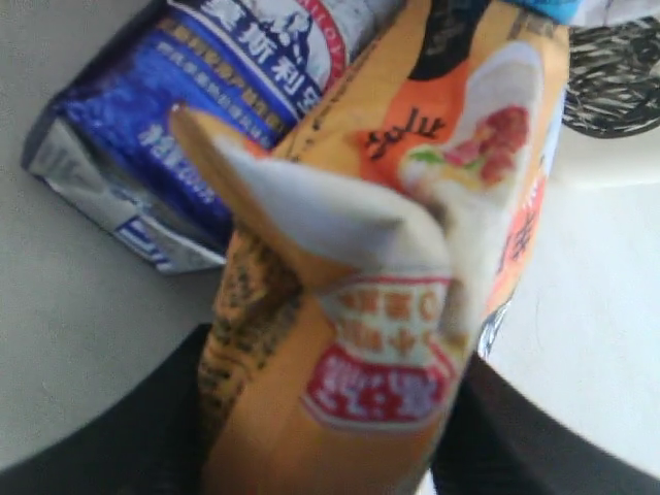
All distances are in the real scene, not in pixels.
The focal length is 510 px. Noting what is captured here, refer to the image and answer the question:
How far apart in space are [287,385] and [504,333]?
0.681ft

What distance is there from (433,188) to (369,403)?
0.035 meters

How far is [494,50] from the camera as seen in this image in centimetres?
10.3

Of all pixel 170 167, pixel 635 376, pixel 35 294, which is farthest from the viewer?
pixel 635 376

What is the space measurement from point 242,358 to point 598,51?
0.231m

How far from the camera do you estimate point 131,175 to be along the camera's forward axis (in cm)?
10.1

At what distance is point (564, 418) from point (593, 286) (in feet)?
0.304

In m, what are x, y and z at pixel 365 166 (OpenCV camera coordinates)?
(0.006, -0.010, 0.087)

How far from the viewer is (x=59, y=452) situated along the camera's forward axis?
67 millimetres

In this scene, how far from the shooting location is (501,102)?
94mm

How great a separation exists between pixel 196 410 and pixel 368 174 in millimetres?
48

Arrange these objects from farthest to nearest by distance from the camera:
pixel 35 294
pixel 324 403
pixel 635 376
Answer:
1. pixel 635 376
2. pixel 35 294
3. pixel 324 403

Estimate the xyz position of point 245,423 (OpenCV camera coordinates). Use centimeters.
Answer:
(-1.2, 2.9, 7.6)

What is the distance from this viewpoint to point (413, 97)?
9.9 centimetres

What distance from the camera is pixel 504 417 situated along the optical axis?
7.7cm

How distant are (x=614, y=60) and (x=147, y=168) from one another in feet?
0.732

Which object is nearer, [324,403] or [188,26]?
[324,403]

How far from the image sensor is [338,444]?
68 millimetres

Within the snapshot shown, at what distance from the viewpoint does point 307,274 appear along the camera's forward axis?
7.3 centimetres

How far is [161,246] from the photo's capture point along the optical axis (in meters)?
0.121

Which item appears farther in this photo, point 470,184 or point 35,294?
point 35,294

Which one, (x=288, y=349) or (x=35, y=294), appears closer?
(x=288, y=349)

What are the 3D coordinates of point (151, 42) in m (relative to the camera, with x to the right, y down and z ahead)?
(-0.035, -0.036, 0.102)
